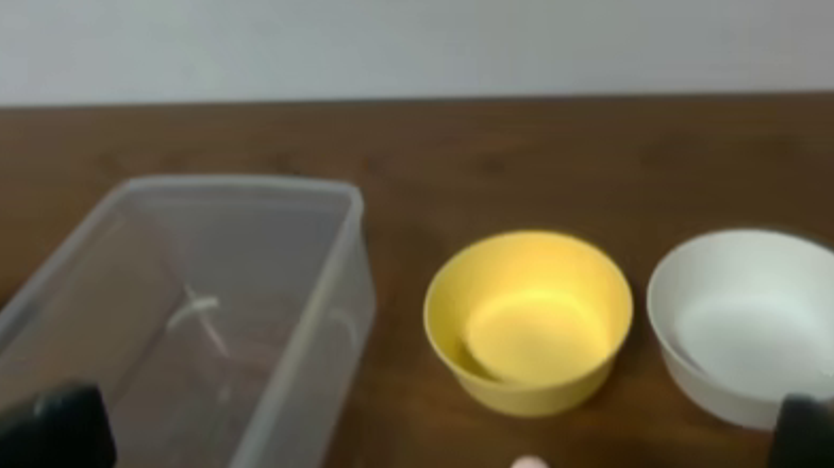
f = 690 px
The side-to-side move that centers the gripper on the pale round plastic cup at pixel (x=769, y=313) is 19cm to the right.
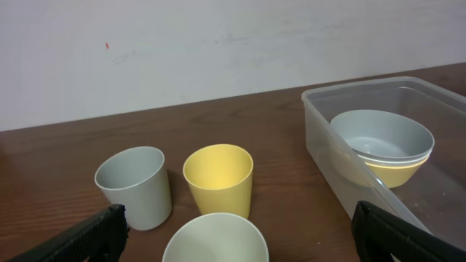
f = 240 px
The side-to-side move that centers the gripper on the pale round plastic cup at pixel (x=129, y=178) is 14cm to the left.
